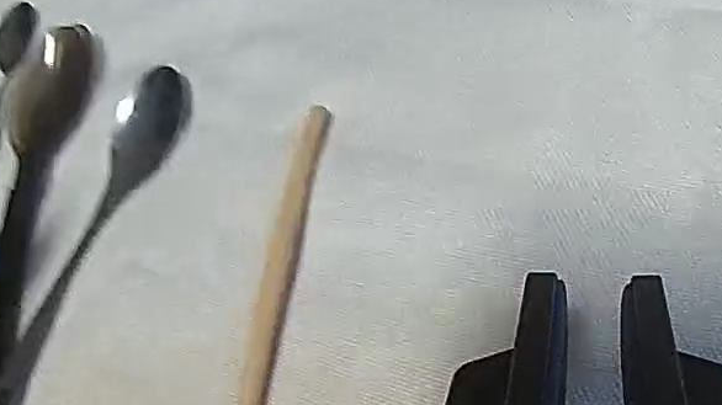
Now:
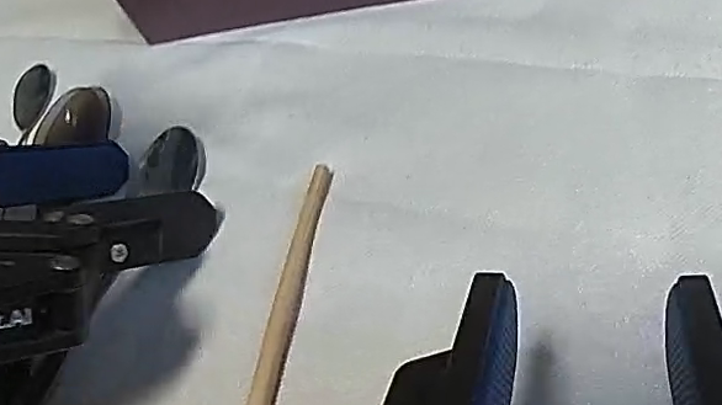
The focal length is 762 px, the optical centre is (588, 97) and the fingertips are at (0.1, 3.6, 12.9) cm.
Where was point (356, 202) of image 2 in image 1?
[356, 148]
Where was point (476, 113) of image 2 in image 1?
[485, 48]
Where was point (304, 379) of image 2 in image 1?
[303, 349]
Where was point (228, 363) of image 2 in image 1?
[219, 331]
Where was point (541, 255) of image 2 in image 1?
[560, 207]
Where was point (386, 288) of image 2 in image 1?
[390, 246]
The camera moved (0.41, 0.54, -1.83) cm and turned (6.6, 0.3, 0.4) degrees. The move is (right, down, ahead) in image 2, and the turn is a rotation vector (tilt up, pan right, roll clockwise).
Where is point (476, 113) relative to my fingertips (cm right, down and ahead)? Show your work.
In image 1: (485, 48)
Lens distortion: small
With the camera's turn undone = (485, 48) rotated by (-6.6, -0.3, -0.4) degrees = (481, 137)
Disparity in y = 137 - 113 = 24 px
Pixels from centre = 137 - 97 = 40 px
Depth = (focal length * move down - pixels from centre * move ahead) / disparity = (762 * 0.54 - 40 * (-1.83)) / 24 = (411.48 - (-73.2)) / 24 = 484.68 / 24 = 20.2 cm
Right of the camera = (x - centre x) * depth / focal length = (476 - 588) * 20.2 / 762 = -3.0 cm
Down from the camera = (y - centre y) * depth / focal length = (113 - 97) * 20.2 / 762 = 0.4 cm
From the fingertips = (right, down, depth) - fingertips = (-3.0, 0.4, 20.2) - (0.1, 3.6, 12.9) = (-3.1, -3.2, 7.3) cm
Between the fingers? no
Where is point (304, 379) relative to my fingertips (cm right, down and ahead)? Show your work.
In image 1: (303, 349)
Lens distortion: too large to triangulate
Estimated depth ~ 16.1 cm
Right of the camera ~ -6.6 cm
Down from the camera ~ 6.6 cm
From the fingertips = (right, down, depth) - fingertips = (-6.6, 6.6, 16.1) - (0.1, 3.6, 12.9) = (-6.7, 3.0, 3.2) cm
Between the fingers? no
